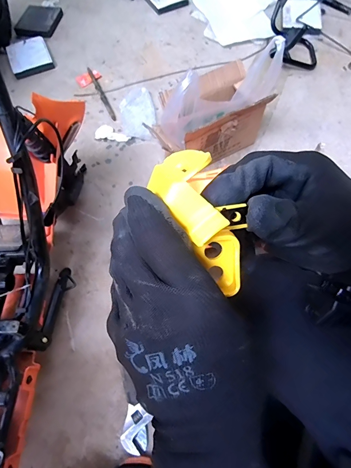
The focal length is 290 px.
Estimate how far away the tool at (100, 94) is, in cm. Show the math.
Opposite edges: (87, 67), (115, 121)
Real size across the line of sight ≈ 22.5 cm
Size in the image = sqrt((115 - 87)^2 + (121 - 67)^2) = 61 px
Depth = focal length * real size / size in the image = 290 * 22.5 / 61 = 107.0 cm
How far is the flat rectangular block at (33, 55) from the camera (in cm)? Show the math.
Opposite edges: (9, 63), (49, 50)
Real size across the line of sight ≈ 17.2 cm
Size in the image = sqrt((49 - 9)^2 + (63 - 50)^2) = 42 px
Depth = focal length * real size / size in the image = 290 * 17.2 / 42 = 118.8 cm
